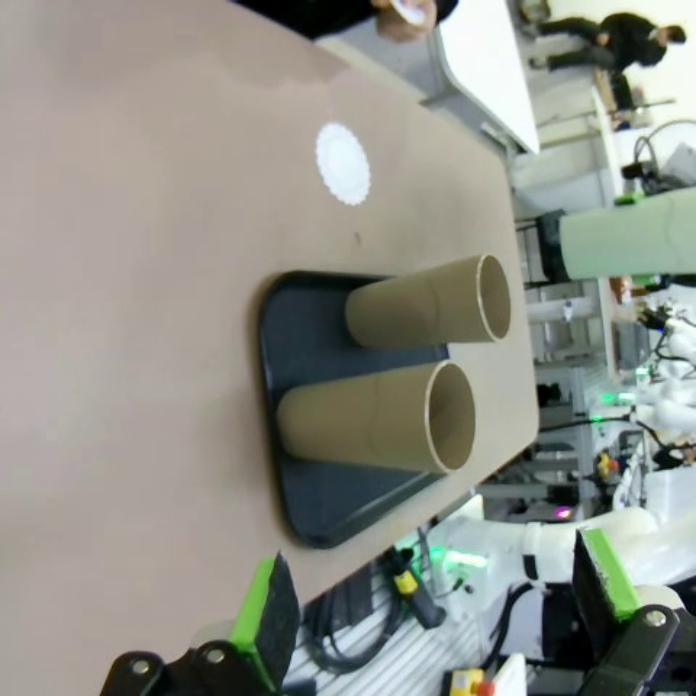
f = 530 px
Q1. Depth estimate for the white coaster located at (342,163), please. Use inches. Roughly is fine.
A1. about 22 inches

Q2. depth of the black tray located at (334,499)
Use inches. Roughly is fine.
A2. about 20 inches

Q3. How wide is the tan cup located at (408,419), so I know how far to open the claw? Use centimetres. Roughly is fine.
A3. about 7 centimetres

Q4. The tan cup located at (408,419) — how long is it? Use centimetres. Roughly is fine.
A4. about 17 centimetres

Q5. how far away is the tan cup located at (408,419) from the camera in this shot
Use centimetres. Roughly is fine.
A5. about 36 centimetres

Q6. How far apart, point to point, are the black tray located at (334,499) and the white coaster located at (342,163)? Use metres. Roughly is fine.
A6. about 0.37 metres

